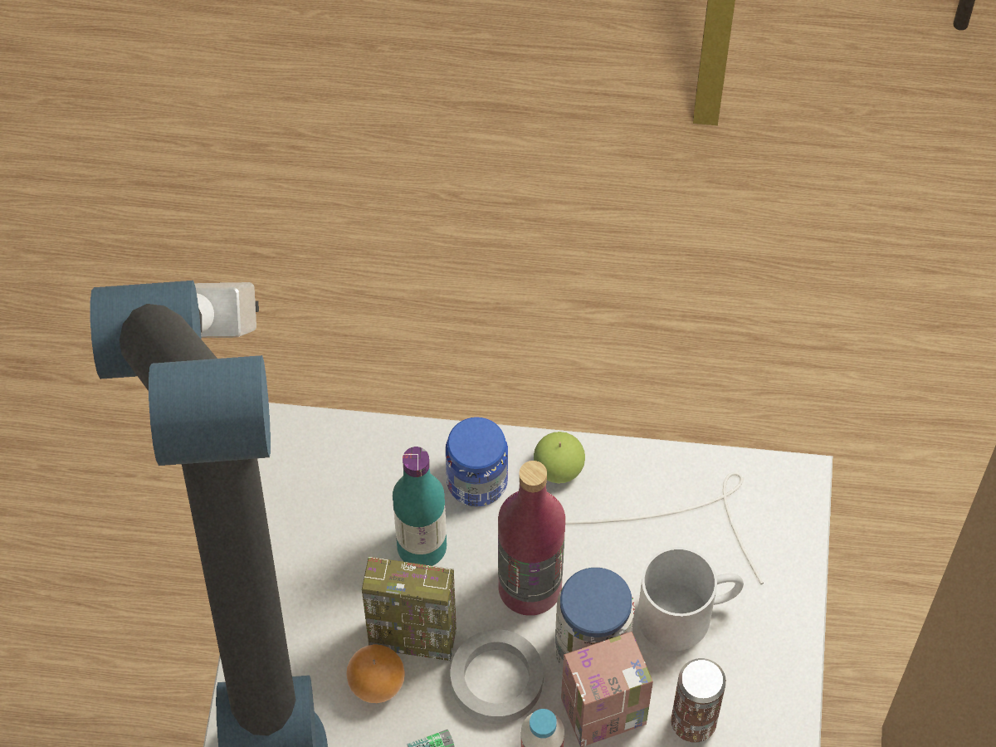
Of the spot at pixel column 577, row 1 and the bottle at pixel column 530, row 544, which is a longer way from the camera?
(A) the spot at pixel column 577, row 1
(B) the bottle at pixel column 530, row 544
(A) the spot at pixel column 577, row 1
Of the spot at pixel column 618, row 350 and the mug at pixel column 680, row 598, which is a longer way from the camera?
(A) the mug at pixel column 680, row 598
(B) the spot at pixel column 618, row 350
(B) the spot at pixel column 618, row 350
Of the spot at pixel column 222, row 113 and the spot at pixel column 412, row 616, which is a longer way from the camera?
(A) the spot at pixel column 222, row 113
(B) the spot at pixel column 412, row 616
(A) the spot at pixel column 222, row 113
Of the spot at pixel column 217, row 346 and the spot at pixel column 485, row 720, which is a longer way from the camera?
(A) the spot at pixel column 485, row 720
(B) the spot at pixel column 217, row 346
(B) the spot at pixel column 217, row 346
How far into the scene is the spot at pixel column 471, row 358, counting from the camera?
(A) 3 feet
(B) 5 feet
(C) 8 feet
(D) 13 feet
(D) 13 feet
